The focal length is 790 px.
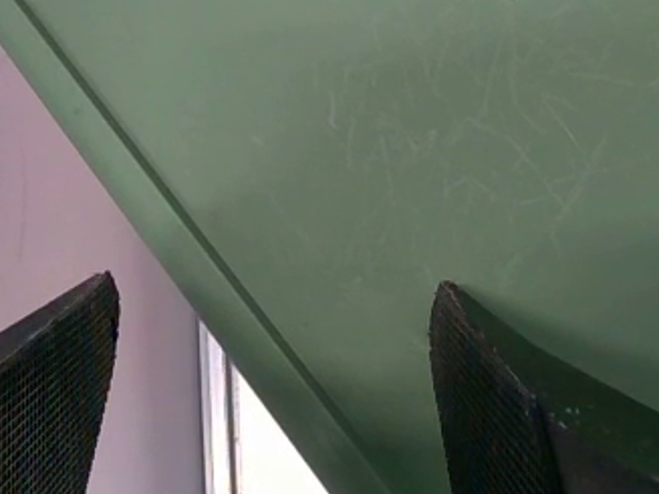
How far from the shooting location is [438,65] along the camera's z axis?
0.154 metres

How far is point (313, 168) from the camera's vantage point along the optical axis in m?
0.161

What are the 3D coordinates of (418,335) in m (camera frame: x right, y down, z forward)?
(0.017, 0.017, 0.155)

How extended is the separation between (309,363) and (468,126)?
5.7 cm

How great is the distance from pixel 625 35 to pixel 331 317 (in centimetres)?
7.7

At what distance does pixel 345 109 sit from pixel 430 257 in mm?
34

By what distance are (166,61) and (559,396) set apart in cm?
11.6

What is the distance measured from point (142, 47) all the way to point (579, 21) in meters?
0.092

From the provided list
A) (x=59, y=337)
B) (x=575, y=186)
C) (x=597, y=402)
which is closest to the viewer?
(x=597, y=402)

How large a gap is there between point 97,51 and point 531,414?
0.132 meters

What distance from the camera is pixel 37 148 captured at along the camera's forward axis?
0.333 metres

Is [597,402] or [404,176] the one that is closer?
[597,402]

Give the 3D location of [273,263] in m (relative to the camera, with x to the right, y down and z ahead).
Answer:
(-0.012, 0.003, 0.164)

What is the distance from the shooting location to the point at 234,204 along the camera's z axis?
0.547 feet

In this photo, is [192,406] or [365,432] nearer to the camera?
[365,432]

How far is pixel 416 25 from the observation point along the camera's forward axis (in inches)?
6.09

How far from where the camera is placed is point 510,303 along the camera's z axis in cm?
15.0

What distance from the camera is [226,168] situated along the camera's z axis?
16.7 centimetres

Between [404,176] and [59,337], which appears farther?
[404,176]

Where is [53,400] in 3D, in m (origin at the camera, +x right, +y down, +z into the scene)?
(-0.040, 0.022, 0.114)

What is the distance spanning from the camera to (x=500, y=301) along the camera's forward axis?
15.1 centimetres

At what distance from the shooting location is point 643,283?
143 millimetres

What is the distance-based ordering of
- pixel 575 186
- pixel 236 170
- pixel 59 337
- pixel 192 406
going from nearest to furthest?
pixel 59 337 → pixel 575 186 → pixel 236 170 → pixel 192 406
